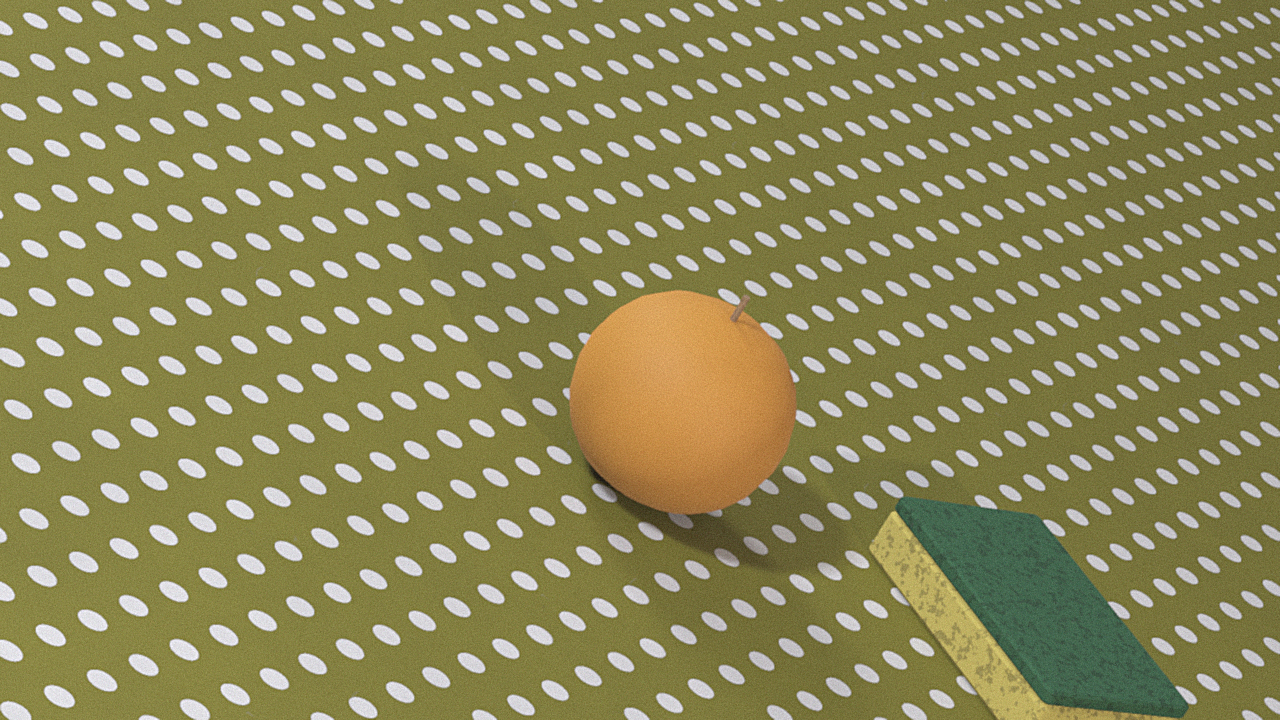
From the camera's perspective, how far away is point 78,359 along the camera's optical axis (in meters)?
1.666

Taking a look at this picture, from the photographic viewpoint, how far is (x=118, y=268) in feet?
5.683

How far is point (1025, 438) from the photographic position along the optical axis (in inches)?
78.31

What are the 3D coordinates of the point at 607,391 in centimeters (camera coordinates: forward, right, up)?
(174.6, -1.1, -1.1)

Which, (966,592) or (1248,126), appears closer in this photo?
(966,592)

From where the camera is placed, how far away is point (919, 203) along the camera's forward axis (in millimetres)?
2134

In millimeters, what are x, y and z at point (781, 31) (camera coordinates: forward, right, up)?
(2218, 62, 143)

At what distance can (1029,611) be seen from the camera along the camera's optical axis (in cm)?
180.1

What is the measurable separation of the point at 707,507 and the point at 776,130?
39.0cm

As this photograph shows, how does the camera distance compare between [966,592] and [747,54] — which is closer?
[966,592]

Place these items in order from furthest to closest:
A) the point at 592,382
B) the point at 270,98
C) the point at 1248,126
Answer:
the point at 1248,126, the point at 270,98, the point at 592,382

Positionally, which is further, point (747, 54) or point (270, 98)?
point (747, 54)

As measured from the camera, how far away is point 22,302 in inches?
66.10

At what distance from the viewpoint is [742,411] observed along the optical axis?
68.57 inches

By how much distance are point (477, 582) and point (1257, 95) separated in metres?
0.882

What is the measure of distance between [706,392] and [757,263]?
0.269 m

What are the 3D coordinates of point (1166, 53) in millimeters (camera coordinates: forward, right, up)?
(2444, 253, 147)

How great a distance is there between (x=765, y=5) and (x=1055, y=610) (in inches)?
19.56

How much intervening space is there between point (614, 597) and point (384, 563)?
3.77 inches

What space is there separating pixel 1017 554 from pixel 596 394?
0.599 ft

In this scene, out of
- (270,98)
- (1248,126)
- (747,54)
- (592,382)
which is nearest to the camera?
(592,382)

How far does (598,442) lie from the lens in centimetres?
175.2

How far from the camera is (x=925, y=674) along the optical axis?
178.0 cm
